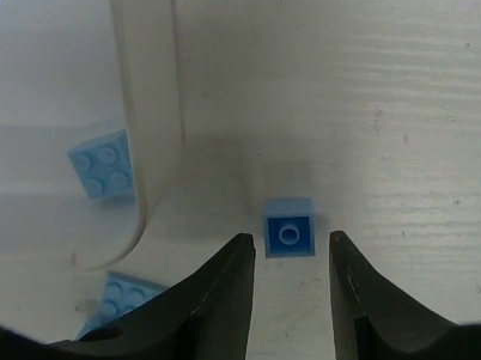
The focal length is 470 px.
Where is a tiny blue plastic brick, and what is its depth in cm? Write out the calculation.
Location: (290, 237)
Edges: (288, 197), (290, 256)
Span in the image = sqrt((290 - 288)^2 + (256 - 197)^2) = 59 px
Actual span ≈ 1.9 cm
Distance = focal length * actual span / span in the image = 470 * 1.9 / 59 = 15.1 cm
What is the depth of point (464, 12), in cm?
13.5
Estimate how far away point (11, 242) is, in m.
0.126
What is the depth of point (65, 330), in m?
0.175
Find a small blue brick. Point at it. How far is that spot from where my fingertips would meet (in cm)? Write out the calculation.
Where the fingertips would meet: pixel (290, 241), depth ≈ 14.9 cm
Small blue brick: pixel (98, 159), depth ≈ 13.7 cm
Ahead = object depth - fingertip depth = 13.7 - 14.9 = -1.2 cm
Right of the fingertips ≈ -5.5 cm
Down from the fingertips ≈ -2.5 cm
Straight-line distance = sqrt(ahead^2 + right^2 + down^2) = sqrt((-1.2)^2 + (-5.5)^2 + (-2.5)^2) = 6.2 cm
